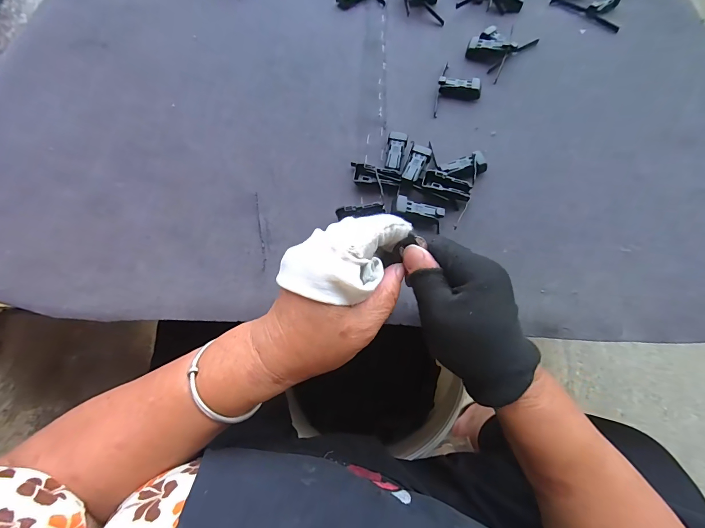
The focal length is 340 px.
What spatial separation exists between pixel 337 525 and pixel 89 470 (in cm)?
15.4

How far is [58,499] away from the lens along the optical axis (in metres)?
0.191

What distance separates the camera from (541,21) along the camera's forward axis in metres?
0.439

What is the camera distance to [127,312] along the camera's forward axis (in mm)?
311

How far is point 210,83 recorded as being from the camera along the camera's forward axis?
1.393 feet

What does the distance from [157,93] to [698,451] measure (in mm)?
1144

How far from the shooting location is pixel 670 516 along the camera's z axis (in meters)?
0.219

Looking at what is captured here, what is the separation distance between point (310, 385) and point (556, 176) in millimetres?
481

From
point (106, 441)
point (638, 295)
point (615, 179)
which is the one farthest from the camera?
point (615, 179)

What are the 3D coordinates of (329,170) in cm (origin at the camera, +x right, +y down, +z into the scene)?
(-2.5, -9.9, 36.2)

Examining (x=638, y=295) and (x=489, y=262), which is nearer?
(x=489, y=262)

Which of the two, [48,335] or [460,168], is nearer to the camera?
[460,168]

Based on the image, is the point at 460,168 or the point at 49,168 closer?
the point at 460,168

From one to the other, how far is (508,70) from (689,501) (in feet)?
1.500

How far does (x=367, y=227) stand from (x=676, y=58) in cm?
46.3

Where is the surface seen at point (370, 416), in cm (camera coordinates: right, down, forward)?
(3.1, 26.1, 58.4)

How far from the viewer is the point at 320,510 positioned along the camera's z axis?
196mm

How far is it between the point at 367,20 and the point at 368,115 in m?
0.171

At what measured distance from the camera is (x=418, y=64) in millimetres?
419

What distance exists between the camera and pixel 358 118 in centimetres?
39.0

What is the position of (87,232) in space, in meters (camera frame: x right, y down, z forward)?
(-0.263, -0.031, 0.338)

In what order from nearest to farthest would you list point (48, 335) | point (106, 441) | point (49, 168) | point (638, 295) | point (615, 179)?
point (106, 441) < point (638, 295) < point (615, 179) < point (49, 168) < point (48, 335)

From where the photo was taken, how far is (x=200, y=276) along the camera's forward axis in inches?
12.58
